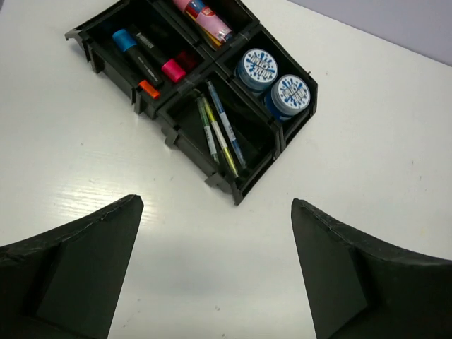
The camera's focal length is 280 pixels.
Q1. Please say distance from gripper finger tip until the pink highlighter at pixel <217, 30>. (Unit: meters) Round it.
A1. 0.41 m.

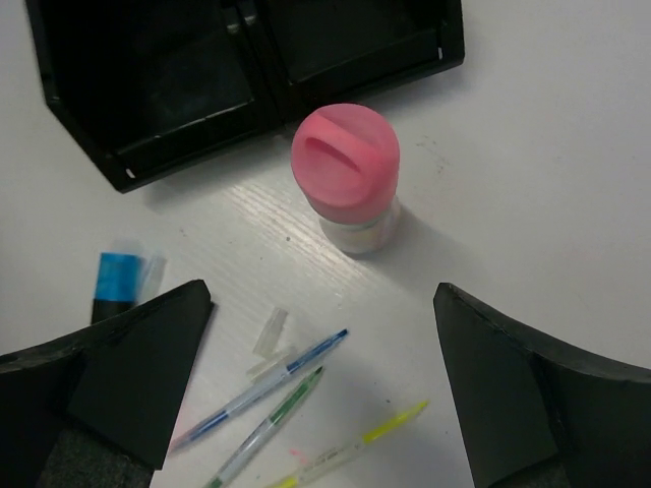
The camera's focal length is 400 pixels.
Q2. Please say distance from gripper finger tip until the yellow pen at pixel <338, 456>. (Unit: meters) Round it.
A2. 0.15 m.

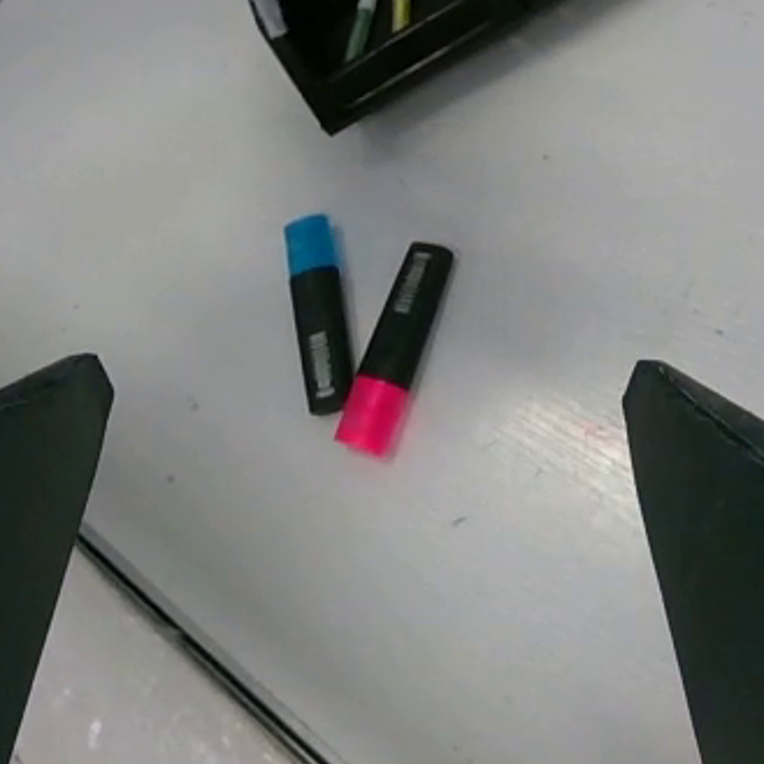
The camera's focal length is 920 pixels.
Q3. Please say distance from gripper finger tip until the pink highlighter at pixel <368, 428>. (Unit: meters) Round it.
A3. 0.28 m.

